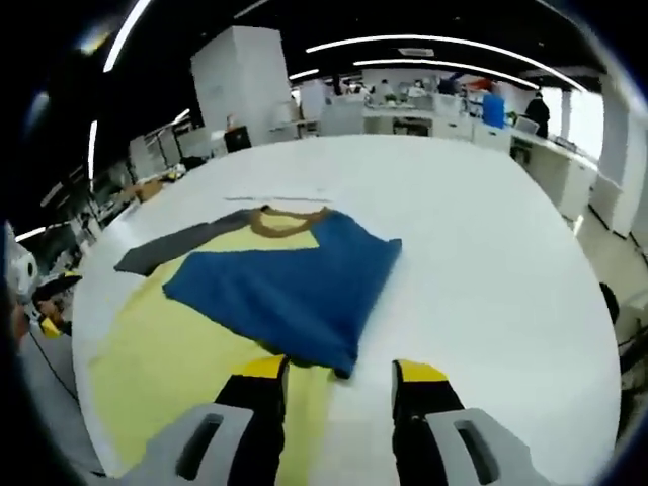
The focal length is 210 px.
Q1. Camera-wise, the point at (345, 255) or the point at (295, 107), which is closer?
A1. The nearer one is the point at (345, 255).

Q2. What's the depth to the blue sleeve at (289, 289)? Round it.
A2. 8 inches.

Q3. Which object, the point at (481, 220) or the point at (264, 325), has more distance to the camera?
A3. The point at (481, 220) is deeper.

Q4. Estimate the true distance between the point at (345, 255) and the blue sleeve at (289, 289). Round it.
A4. Looks like 3 inches.

